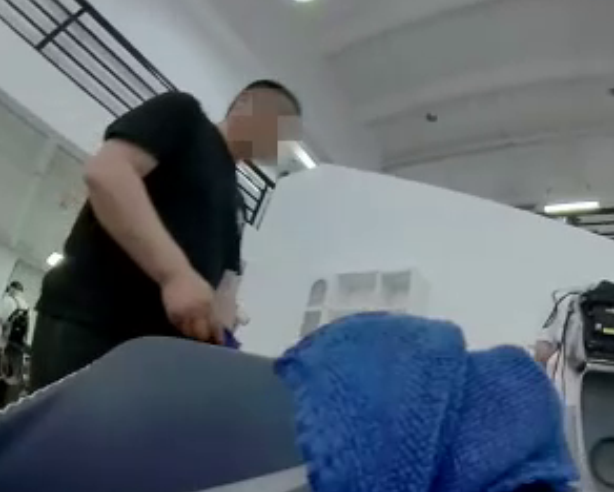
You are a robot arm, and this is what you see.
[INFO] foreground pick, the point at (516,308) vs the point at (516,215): point at (516,308)
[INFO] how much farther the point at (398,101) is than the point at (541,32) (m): 2.06
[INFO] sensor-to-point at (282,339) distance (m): 2.87
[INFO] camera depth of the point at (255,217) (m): 4.40
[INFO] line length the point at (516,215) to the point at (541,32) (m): 3.60
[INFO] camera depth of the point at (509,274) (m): 1.89
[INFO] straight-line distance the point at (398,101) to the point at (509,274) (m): 4.58
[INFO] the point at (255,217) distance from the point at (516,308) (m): 3.43
